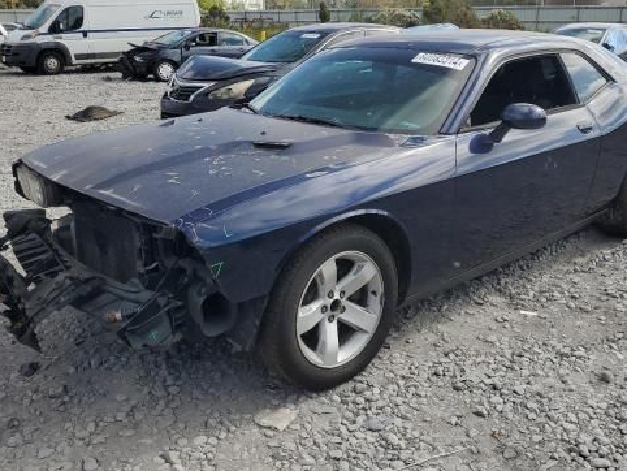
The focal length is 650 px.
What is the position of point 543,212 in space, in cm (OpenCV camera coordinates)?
(139, -14, 390)

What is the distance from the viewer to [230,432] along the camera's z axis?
9.27 feet

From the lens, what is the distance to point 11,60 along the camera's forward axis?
18.3 meters

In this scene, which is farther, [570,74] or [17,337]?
[570,74]

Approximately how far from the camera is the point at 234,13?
5083 centimetres

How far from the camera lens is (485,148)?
11.3ft

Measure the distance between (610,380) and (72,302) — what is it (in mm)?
2547

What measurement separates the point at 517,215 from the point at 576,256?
1242 mm

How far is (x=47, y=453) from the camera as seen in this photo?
2692 millimetres

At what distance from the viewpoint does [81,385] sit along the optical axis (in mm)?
3144

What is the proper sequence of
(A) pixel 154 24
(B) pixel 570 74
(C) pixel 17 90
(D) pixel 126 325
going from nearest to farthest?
(D) pixel 126 325 < (B) pixel 570 74 < (C) pixel 17 90 < (A) pixel 154 24

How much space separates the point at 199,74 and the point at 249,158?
6.33 m

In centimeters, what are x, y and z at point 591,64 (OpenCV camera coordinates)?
(194, -119, 445)

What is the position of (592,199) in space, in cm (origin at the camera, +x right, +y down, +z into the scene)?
(188, -24, 432)

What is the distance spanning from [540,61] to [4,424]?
356 centimetres

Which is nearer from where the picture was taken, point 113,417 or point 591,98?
point 113,417

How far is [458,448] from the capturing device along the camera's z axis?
271cm

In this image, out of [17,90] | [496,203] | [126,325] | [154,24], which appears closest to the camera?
[126,325]

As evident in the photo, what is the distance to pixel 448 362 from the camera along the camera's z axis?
3.34 metres

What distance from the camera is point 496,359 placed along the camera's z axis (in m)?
3.36

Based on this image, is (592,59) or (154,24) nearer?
(592,59)

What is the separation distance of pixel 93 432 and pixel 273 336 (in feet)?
2.83

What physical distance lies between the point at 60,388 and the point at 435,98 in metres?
2.39
